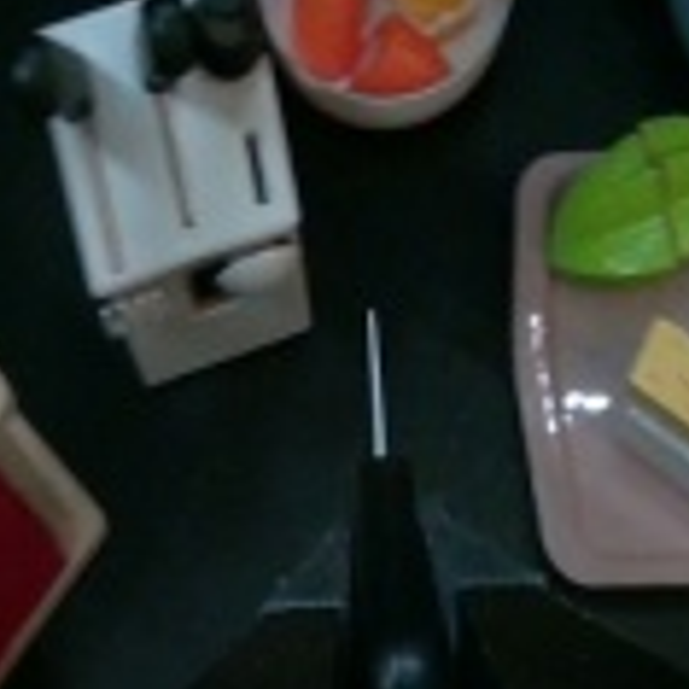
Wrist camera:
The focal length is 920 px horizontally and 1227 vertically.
(1) farther from camera: the surface at (487, 230) or the surface at (230, 125)?
Solution: Of the surface at (487, 230) and the surface at (230, 125), the one farther from the camera is the surface at (487, 230).
(2) I need to know: is the surface at (283, 551) over 70 cm from the camera? Write 1 for yes and 0 for no.
Solution: 0
(3) Checking: how far is the surface at (32, 277) from my camera right now? A rough figure will do.
Solution: The surface at (32, 277) sits 42 cm from the camera.
(4) Give me the depth of the surface at (242, 528). A rough figure will do.
Solution: From the lens, the surface at (242, 528) is about 38 cm away.
(5) distance from the surface at (242, 528) to the surface at (540, 411)? A rough figure will do.
Solution: In the real scene, the surface at (242, 528) and the surface at (540, 411) are separated by 13 cm, point to point.
(6) Give the depth of the surface at (289, 475) relative to the camera. A rough figure will do.
Solution: The surface at (289, 475) has a depth from the camera of 38 cm.
